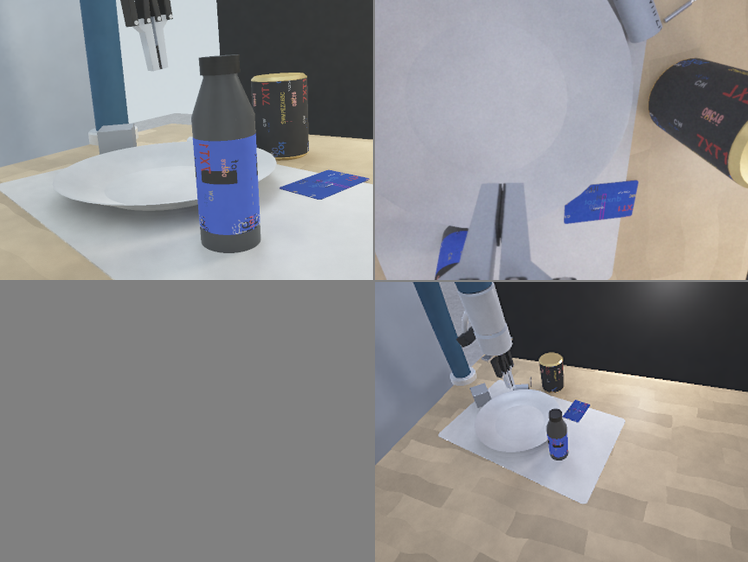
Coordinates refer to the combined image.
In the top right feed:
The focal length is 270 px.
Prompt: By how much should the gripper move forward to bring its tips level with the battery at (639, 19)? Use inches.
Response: The battery at (639, 19) lies ahead of the gripper tips, along the gripper axis, by 4.9 in.

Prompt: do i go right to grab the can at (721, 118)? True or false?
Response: true

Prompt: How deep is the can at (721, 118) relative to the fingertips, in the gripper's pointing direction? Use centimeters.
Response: The gripper's remaining advance to be level with the can at (721, 118) is 6.5 cm.

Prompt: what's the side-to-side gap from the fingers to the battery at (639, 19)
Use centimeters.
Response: Lining my fingers up with the battery at (639, 19) takes a sideways move of 10.0 cm right.

